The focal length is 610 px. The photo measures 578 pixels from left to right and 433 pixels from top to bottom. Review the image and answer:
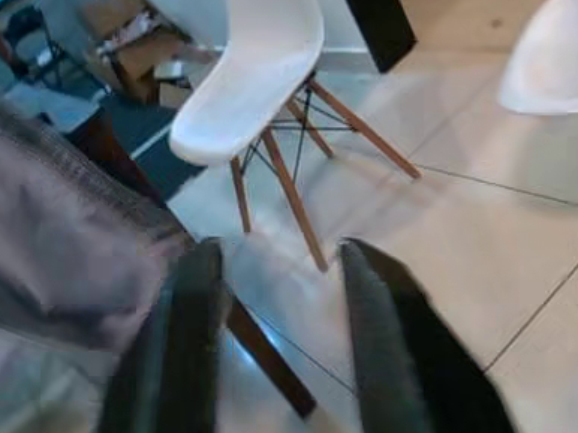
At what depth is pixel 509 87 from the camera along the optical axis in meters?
0.83

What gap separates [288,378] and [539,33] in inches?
25.63

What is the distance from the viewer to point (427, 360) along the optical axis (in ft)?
0.26

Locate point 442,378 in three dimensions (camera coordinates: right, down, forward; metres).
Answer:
(0.019, 0.020, 0.078)

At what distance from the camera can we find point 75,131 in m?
0.76

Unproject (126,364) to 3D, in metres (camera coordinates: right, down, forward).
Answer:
(-0.022, 0.020, 0.079)

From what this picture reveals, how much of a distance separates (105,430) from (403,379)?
0.04 metres

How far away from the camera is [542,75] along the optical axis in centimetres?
82.1

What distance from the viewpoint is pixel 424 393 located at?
76mm

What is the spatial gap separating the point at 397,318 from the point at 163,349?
32 millimetres

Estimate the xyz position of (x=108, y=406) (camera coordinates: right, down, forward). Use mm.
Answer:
(-22, 24, 75)

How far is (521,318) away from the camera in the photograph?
100.7cm

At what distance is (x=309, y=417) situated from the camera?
1.06 metres

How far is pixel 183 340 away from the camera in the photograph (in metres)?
0.08

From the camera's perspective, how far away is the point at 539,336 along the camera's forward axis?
975mm

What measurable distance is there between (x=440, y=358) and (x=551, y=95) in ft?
2.58
